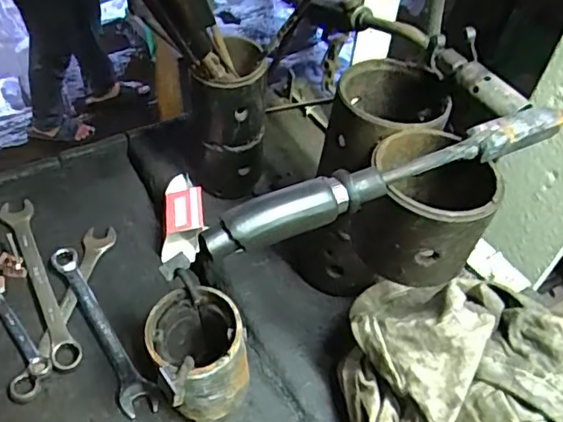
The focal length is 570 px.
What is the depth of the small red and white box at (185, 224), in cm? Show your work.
Edges: (187, 174), (183, 254)
Real size: about 8.8 cm
Size in pixels = sqrt((187 - 183)^2 + (254 - 174)^2) = 80 px
Distance from the camera = focal length * real size / size in pixels = 570 * 8.8 / 80 = 62.7 cm
